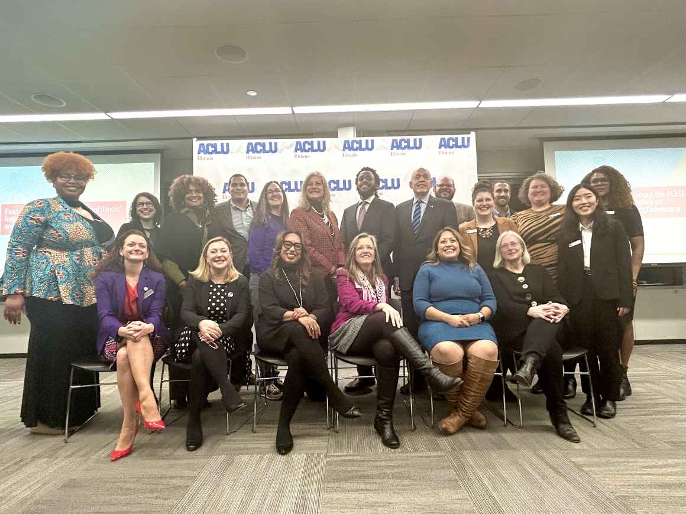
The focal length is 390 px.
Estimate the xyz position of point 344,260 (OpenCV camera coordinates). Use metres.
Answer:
(0.01, 0.03, 3.30)

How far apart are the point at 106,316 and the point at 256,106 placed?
10.9 feet

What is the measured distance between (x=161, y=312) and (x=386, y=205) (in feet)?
6.49

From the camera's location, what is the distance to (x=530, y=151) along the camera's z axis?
249 inches

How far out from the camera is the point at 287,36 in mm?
3525

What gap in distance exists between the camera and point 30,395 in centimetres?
257

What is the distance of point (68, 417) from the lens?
8.58 ft

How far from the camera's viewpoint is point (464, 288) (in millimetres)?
2633

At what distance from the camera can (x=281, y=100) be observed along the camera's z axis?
4.70 metres

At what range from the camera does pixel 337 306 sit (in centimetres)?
309

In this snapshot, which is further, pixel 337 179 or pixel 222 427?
pixel 337 179

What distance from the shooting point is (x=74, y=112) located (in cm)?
491

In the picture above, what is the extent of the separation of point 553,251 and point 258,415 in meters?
2.53

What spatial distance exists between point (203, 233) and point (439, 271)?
1921 mm

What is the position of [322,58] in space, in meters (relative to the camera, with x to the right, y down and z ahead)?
(-0.20, -1.96, 3.86)

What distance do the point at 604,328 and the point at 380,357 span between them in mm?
1578

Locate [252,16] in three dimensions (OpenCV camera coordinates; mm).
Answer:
(-751, -1994, 3244)

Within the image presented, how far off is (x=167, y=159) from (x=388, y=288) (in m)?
4.84

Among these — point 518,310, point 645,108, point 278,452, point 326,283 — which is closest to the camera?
point 278,452

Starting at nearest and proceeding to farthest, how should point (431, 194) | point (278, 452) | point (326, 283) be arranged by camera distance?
point (278, 452) < point (326, 283) < point (431, 194)

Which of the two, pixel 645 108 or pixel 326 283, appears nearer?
pixel 326 283

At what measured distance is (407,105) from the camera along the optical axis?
493 centimetres
